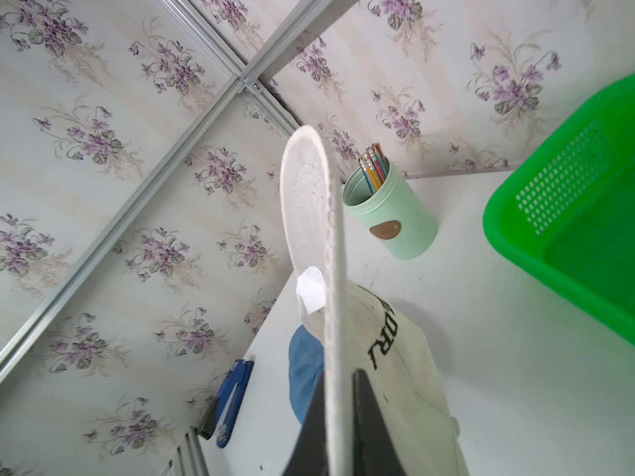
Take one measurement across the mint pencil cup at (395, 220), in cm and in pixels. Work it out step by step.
Real size ≈ 18.3 cm
Opposite edges: (357, 168), (420, 254)
Size in the image = sqrt((420 - 357)^2 + (254 - 168)^2) = 107 px
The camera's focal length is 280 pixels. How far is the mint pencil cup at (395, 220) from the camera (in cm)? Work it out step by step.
Depth = focal length * real size / size in the image = 280 * 18.3 / 107 = 47.9 cm
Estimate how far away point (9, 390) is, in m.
0.516
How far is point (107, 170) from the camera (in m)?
0.575
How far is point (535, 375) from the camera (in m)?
0.311
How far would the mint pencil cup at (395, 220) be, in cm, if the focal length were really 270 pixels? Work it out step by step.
Depth = focal length * real size / size in the image = 270 * 18.3 / 107 = 46.2 cm
